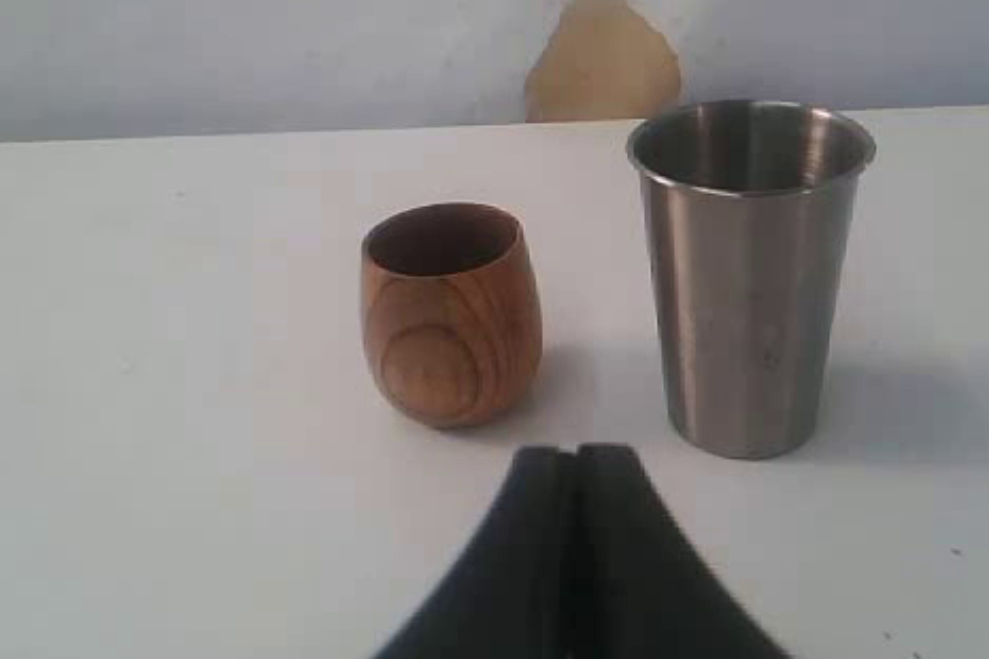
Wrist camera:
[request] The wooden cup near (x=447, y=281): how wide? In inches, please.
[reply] Somewhere near 2.6 inches.
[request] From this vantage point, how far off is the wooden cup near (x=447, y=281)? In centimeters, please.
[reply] 37.8 centimeters.
